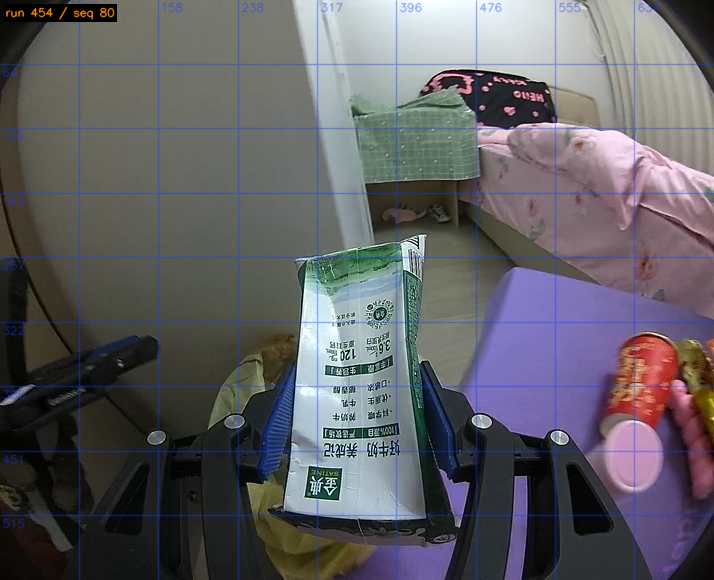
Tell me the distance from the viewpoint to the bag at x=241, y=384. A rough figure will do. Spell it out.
Two hundred fifty-nine millimetres.
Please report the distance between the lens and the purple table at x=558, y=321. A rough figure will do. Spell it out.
Two hundred fifty-eight millimetres.
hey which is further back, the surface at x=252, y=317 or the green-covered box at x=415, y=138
The green-covered box at x=415, y=138.
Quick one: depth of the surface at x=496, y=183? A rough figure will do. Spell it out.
One thousand one hundred eighty-four millimetres.
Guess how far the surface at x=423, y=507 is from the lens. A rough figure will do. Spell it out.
Seventy-two millimetres.
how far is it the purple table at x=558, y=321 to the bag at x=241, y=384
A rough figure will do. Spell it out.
Three hundred fifty-eight millimetres.
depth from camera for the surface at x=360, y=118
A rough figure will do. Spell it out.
One thousand three hundred thirty millimetres.
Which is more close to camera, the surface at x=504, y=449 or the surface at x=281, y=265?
The surface at x=504, y=449.
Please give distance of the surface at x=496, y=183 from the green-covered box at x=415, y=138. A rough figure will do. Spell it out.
Five hundred thirty-three millimetres.
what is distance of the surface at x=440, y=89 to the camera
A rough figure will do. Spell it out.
One thousand four hundred twenty-four millimetres.
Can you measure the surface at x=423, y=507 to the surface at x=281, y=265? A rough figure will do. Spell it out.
Two hundred thirty-eight millimetres.
